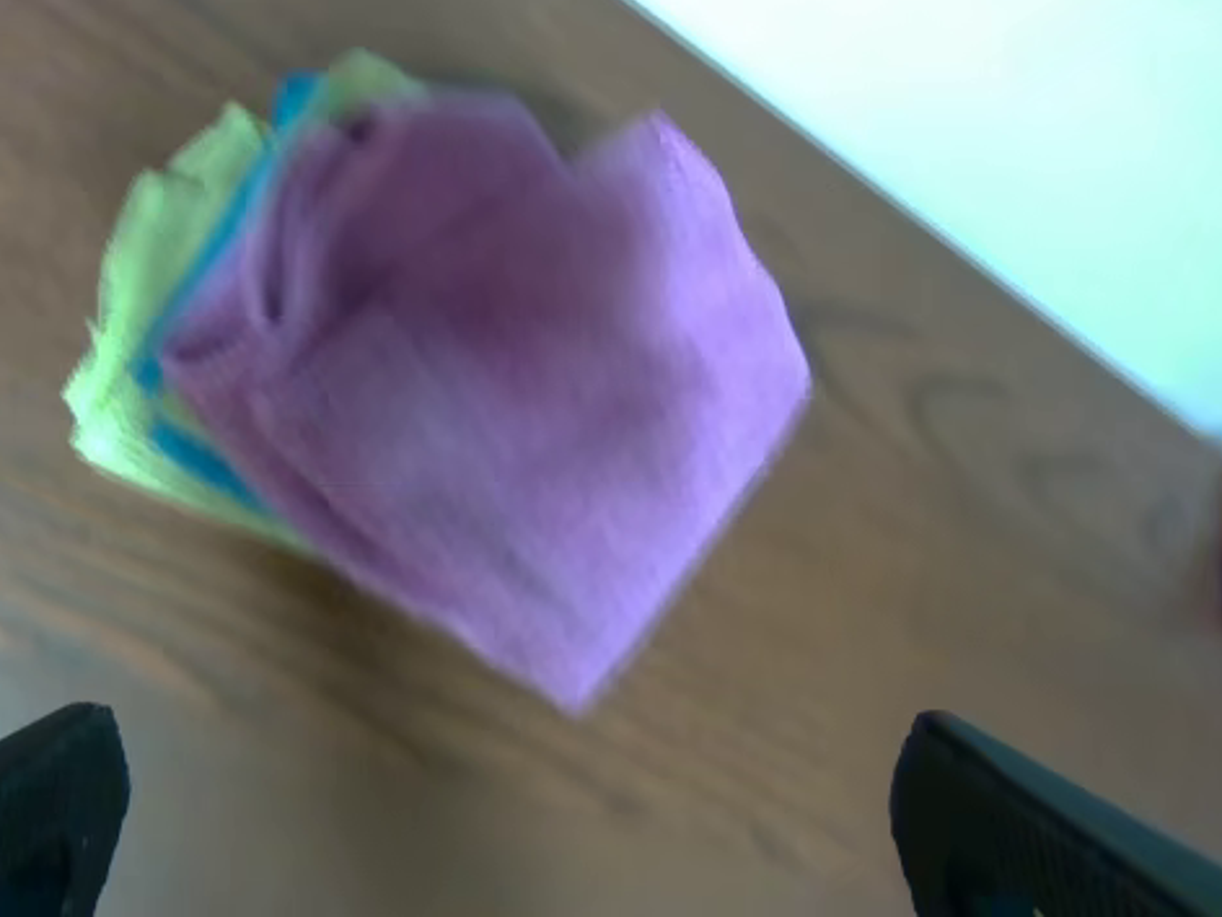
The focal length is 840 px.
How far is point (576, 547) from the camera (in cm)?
22.7
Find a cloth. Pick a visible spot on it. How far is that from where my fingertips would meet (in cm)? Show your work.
Where the fingertips would meet: at (492, 750), depth ≈ 9.5 cm
Cloth: at (485, 361), depth ≈ 20.8 cm
Forward = object depth − fingertip depth = 20.8 − 9.5 = 11.3 cm
Right of the fingertips ≈ -0.3 cm
Down from the fingertips ≈ -5.6 cm
Straight-line distance = √(forward² + right² + down²) = √(11.3² + (-0.3)² + (-5.6)²) = 12.6 cm
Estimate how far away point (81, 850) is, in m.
0.09
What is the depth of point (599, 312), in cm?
22.0
